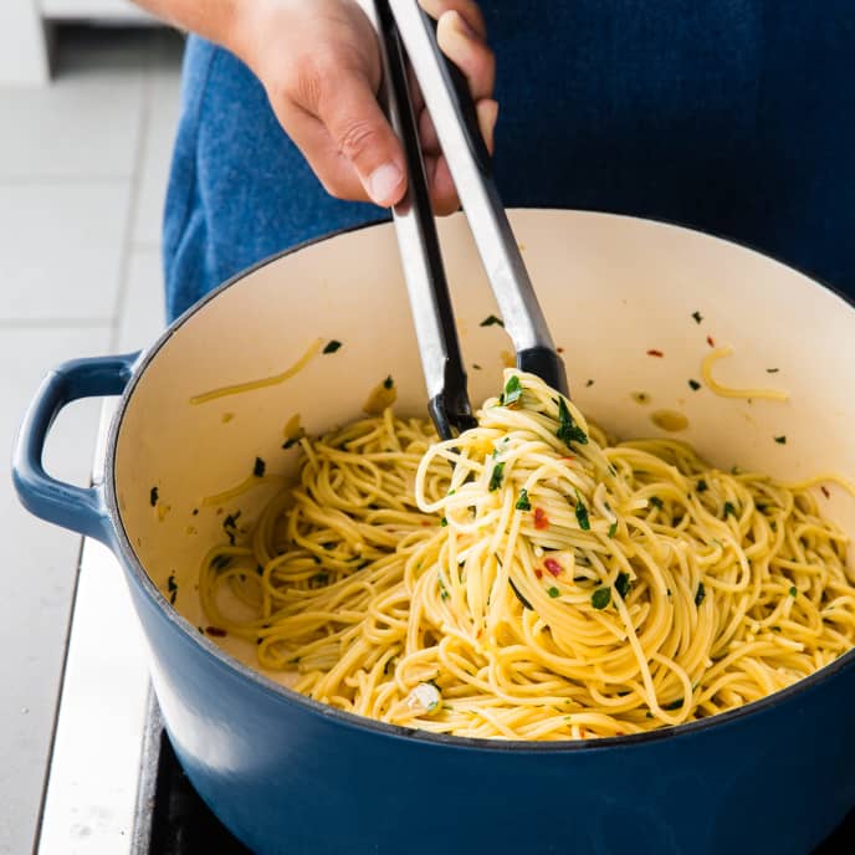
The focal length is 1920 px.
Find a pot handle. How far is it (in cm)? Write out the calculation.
Location: (35, 435)
Edge pixels: (52, 522), (80, 361)
Span in the image = sqrt((80 - 52)^2 + (522 - 361)^2) = 163 px
Real span ≈ 6.5 cm
Depth = focal length * real span / span in the image = 1920 * 6.5 / 163 = 76.6 cm
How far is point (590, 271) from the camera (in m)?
0.92
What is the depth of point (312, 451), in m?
0.95
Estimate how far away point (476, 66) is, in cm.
87.2
